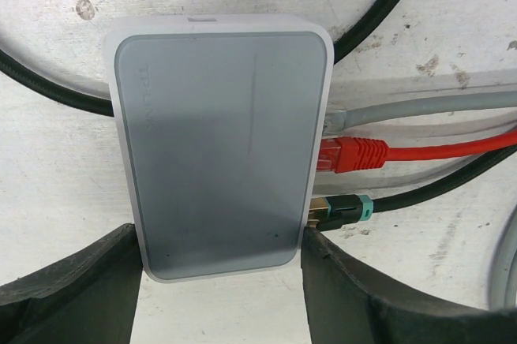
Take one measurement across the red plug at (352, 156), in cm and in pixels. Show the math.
Actual span ~ 1.4 cm
Edges: (351, 137), (354, 169)
Span in the image = sqrt((354 - 351)**2 + (169 - 137)**2) = 32 px
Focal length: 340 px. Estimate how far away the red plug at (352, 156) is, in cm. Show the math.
Depth = focal length * actual span / span in the image = 340 * 1.4 / 32 = 14.9 cm
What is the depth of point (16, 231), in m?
0.181
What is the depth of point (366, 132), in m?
0.155
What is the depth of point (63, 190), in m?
0.167
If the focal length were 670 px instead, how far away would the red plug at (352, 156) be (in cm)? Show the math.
Depth = focal length * actual span / span in the image = 670 * 1.4 / 32 = 29.3 cm
